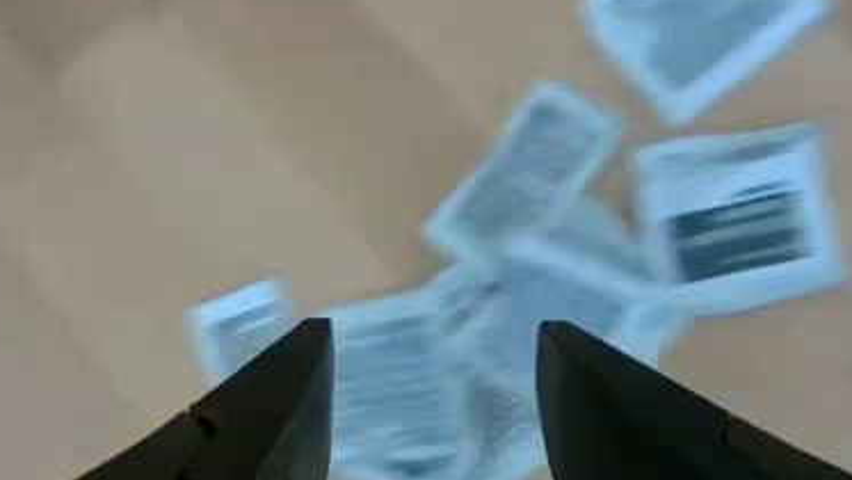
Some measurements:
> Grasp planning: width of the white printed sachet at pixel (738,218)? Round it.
Around 5 centimetres across.
